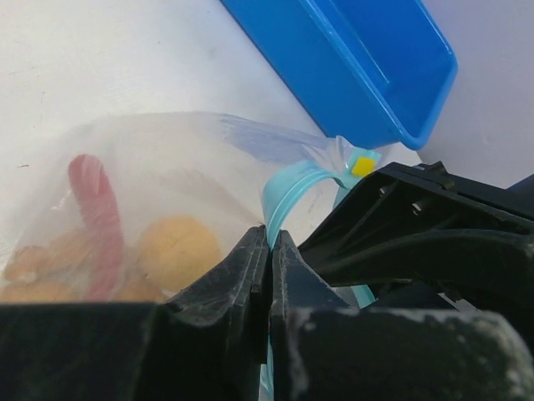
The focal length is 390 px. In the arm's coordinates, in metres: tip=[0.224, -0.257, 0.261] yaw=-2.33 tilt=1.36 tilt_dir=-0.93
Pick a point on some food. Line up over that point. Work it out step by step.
Food: at (40, 292)
Going straight down, the gripper lands at: (103, 301)
Error right in the picture ≈ -0.049 m
Error up in the picture ≈ 0.001 m
Picture right, in the arm's axes = (cos(yaw), sin(yaw)) = (cos(-2.33), sin(-2.33)) = (-0.688, -0.725)
Picture up, in the arm's axes = (-sin(yaw), cos(yaw)) = (0.725, -0.688)
Move = error right × picture right + error up × picture up = -0.049 × (-0.688, -0.725) + 0.001 × (0.725, -0.688) = (0.034, 0.035) m
Target = tip + move = (0.224, -0.257) + (0.034, 0.035) = (0.258, -0.222) m
Length of the move = √(0.034² + 0.035²) = 0.049 m
Already lined up (within 0.02 m)? 0.049 ≥ 0.02, so no
